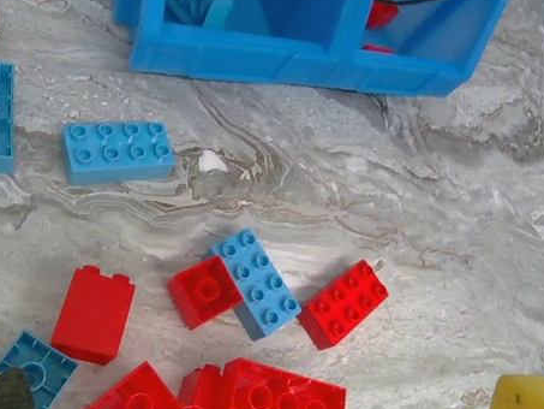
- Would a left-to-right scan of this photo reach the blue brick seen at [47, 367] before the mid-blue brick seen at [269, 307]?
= yes
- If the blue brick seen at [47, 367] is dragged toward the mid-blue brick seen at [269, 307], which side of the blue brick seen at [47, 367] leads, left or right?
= right
